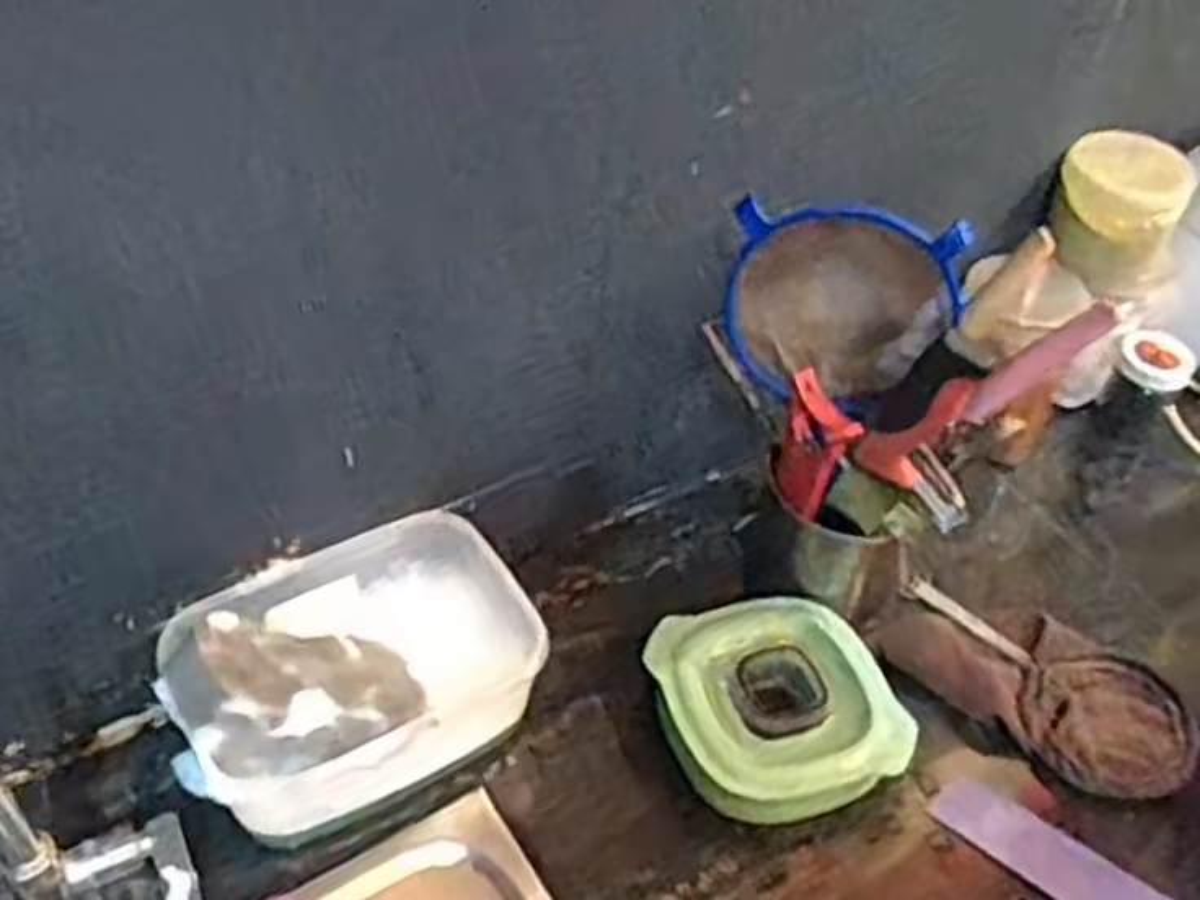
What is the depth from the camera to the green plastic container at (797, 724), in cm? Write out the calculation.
Edge pixels: (660, 726), (919, 726)
Actual span across the view ≈ 15.9 cm
Apparent span = 919 - 660 = 259 px
Focal length ≈ 1210 px
Depth = focal length * actual span / apparent span = 1210 * 15.9 / 259 = 74.3 cm
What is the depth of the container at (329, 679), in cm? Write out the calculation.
Edge pixels: (171, 764), (540, 614)
Actual span across the view ≈ 23.1 cm
Apparent span = sqrt((540 - 171)^2 + (764 - 614)^2) = 398 px
Depth = focal length * actual span / apparent span = 1210 * 23.1 / 398 = 70.2 cm
